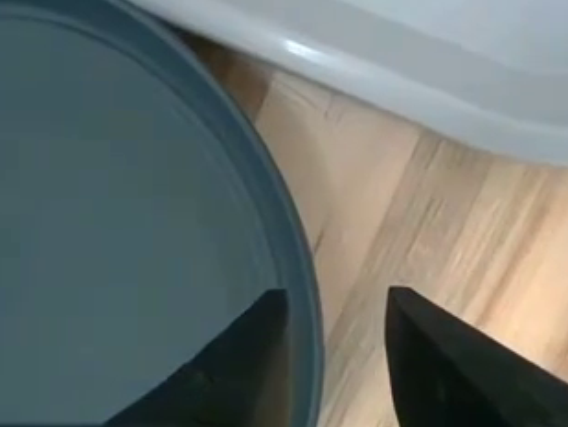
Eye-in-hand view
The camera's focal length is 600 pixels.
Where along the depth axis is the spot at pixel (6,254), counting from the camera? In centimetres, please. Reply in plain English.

The spot at pixel (6,254) has a depth from the camera of 18 centimeters.

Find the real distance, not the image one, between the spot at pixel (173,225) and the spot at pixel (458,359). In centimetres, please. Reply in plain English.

Between the spot at pixel (173,225) and the spot at pixel (458,359), the distance is 10 centimeters.

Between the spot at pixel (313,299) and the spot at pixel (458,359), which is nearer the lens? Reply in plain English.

Between the spot at pixel (458,359) and the spot at pixel (313,299), the lens is nearest to the spot at pixel (458,359).

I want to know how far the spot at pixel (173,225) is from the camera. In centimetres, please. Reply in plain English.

In this image, the depth of the spot at pixel (173,225) is roughly 16 centimeters.

